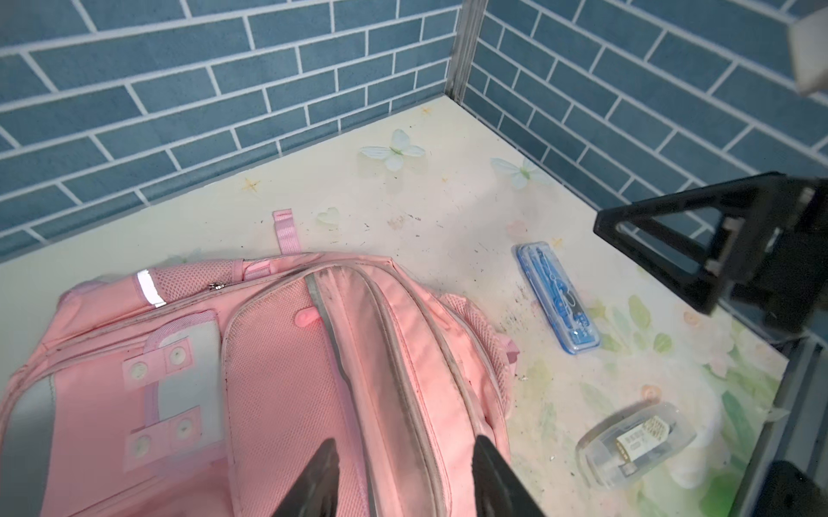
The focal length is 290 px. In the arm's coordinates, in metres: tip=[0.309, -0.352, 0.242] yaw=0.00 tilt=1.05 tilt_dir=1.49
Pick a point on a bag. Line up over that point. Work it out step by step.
Bag: at (277, 380)
Spot straight below the gripper: (373, 468)
Gap right in the image ≈ -0.080 m
Gap up in the image ≈ 0.059 m
Image right, in the arm's axes = (cos(yaw), sin(yaw)) = (cos(0.00), sin(0.00)) = (1.000, 0.000)
Image up, in the arm's axes = (-sin(yaw), cos(yaw)) = (0.000, 1.000)
Move = gap right * image right + gap up * image up = -0.080 * (1.000, 0.000) + 0.059 * (0.000, 1.000) = (-0.080, 0.059) m
New position = tip + move = (0.309, -0.352) + (-0.080, 0.059) = (0.229, -0.293) m
Length of the move = sqrt((-0.080)^2 + 0.059^2) = 0.099 m
Lined up already (within 0.02 m)? 0.099 >= 0.02, so no
